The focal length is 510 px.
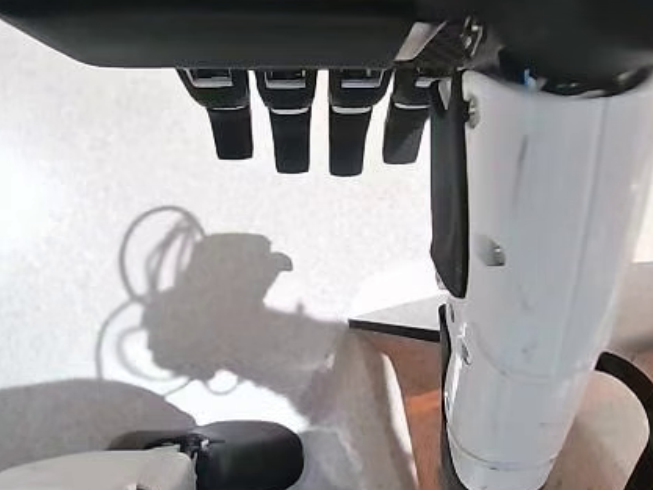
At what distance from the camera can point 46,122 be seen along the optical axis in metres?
0.551

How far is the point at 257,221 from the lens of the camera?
570 mm

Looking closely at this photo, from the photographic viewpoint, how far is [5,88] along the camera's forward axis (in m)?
0.553

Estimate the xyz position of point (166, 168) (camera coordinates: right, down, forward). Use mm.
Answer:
(-180, -86, 564)

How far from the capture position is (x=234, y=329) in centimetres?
53.2

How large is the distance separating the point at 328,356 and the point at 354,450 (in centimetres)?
9.3

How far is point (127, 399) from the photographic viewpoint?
49.2 cm

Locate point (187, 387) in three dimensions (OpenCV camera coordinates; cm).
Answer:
(-13.6, 13.7, 50.6)

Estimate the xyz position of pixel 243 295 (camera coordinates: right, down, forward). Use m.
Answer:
(-0.088, 0.052, 0.543)

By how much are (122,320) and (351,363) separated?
23.7 centimetres

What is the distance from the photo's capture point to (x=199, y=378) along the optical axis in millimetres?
511

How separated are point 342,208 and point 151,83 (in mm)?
272

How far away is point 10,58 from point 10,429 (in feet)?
1.302

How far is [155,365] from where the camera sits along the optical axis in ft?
1.657

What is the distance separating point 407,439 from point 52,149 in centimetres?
48.6

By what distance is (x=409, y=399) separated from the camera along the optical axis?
0.552 metres

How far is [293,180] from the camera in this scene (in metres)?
0.595

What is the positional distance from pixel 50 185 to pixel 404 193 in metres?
0.401
